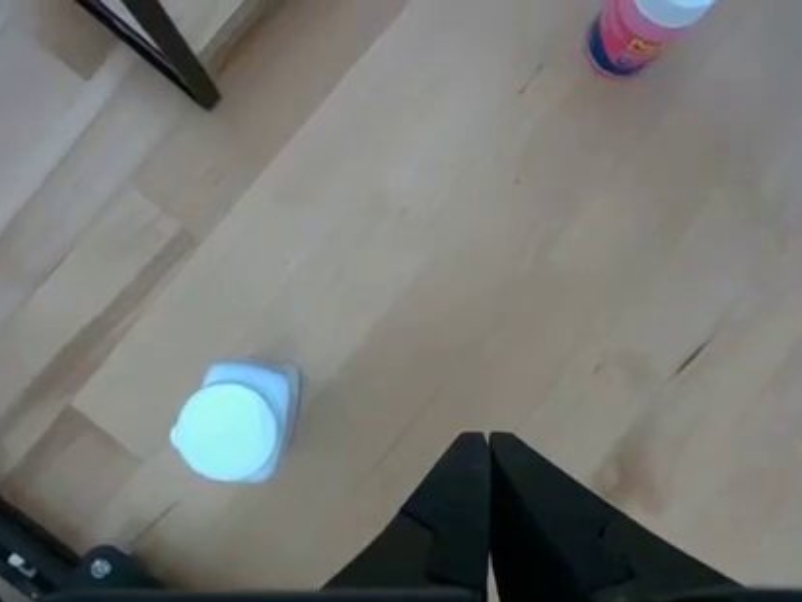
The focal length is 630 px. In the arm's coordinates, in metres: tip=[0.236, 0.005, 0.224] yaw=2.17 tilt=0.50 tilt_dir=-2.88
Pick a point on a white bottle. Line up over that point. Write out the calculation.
White bottle: at (234, 423)
Spot straight below the gripper: (367, 442)
Gap right in the picture ≈ -0.059 m
Gap up in the picture ≈ 0.009 m
Picture right, in the arm's axes = (cos(yaw), sin(yaw)) = (cos(2.17), sin(2.17)) = (-0.564, 0.826)
Picture up, in the arm's axes = (-sin(yaw), cos(yaw)) = (-0.826, -0.564)
Move = gap right × picture right + gap up × picture up = -0.059 × (-0.564, 0.826) + 0.009 × (-0.826, -0.564) = (0.026, -0.054) m
Goal = tip + move = (0.236, 0.005) + (0.026, -0.054) = (0.262, -0.049) m
Distance to move = √(0.026² + (-0.054)²) = 0.060 m
Already lined up (within 0.02 m)? 0.060 ≥ 0.02, so no
